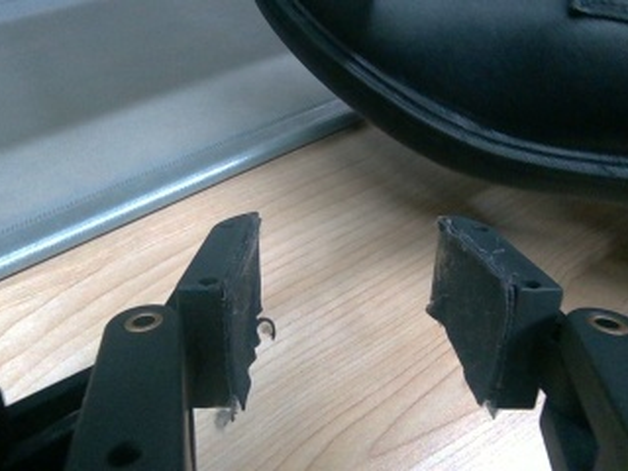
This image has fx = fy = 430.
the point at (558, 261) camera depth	8.5 inches
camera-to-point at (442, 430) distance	6.7 inches
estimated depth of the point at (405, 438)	6.6 inches
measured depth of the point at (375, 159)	9.8 inches
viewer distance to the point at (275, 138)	9.9 inches
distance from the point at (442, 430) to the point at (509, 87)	5.4 inches
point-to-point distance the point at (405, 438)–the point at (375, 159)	5.8 inches
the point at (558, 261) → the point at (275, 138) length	6.6 inches
